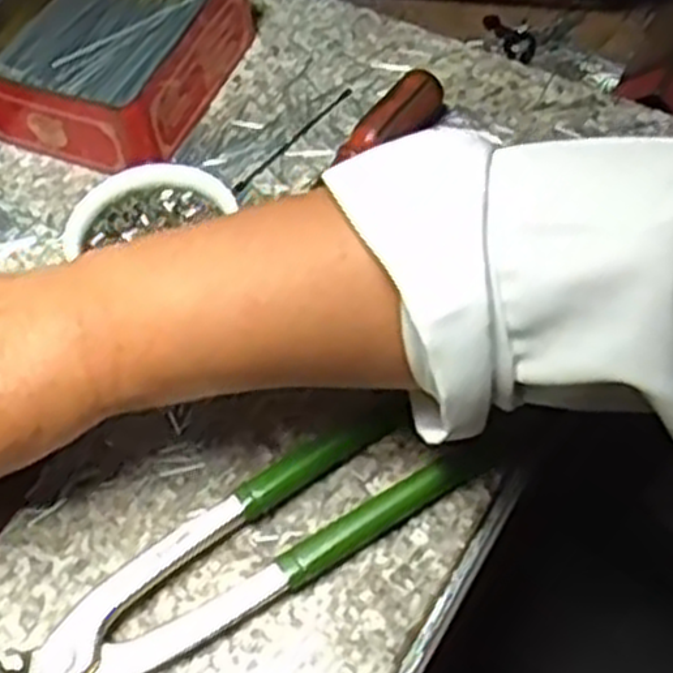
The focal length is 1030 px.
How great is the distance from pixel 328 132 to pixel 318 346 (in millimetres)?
200

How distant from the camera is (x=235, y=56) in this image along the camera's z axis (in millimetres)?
518

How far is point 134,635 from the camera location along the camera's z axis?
35.9 cm

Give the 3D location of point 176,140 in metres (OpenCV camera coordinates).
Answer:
(-0.076, -0.094, 0.487)

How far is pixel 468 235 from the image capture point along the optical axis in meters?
0.295

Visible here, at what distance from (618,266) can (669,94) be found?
23.4 cm

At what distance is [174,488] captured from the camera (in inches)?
15.38

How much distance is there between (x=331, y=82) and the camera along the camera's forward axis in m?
0.511

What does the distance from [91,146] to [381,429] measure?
19.8cm

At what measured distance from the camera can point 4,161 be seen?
0.493 m

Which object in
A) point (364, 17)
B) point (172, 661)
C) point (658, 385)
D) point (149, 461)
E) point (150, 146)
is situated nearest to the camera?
point (658, 385)

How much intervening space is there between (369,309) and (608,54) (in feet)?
1.000

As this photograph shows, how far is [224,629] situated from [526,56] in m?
0.338

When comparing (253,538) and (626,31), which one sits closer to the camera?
(253,538)

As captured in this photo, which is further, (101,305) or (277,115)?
(277,115)

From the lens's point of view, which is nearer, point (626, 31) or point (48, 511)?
point (48, 511)

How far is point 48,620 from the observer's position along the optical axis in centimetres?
36.4

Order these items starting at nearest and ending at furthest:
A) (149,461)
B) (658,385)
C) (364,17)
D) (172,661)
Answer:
(658,385)
(172,661)
(149,461)
(364,17)

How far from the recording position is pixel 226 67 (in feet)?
1.689

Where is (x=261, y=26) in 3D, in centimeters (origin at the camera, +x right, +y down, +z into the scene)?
(-4.0, -16.4, 53.7)

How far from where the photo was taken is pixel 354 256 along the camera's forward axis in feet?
1.002

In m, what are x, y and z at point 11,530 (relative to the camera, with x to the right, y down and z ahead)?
(-0.121, 0.072, 0.383)

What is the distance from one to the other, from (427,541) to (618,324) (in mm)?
122
